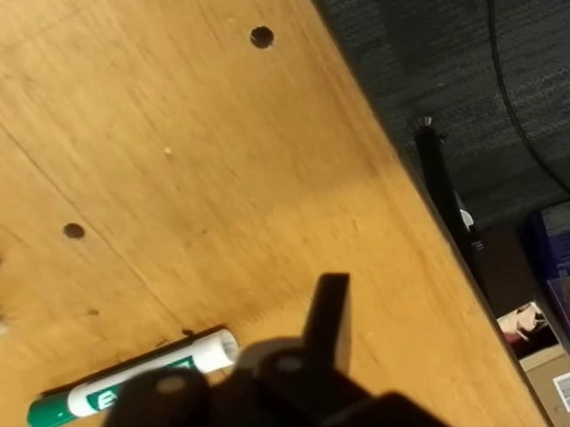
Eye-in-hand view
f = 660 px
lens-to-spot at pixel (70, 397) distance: 36.7 centimetres
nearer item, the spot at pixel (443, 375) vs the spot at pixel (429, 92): the spot at pixel (443, 375)
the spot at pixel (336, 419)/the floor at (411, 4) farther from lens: the floor at (411, 4)
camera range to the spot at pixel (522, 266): 125.7 centimetres
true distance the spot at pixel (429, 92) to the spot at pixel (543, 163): 27.8 centimetres
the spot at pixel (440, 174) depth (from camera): 106.8 centimetres
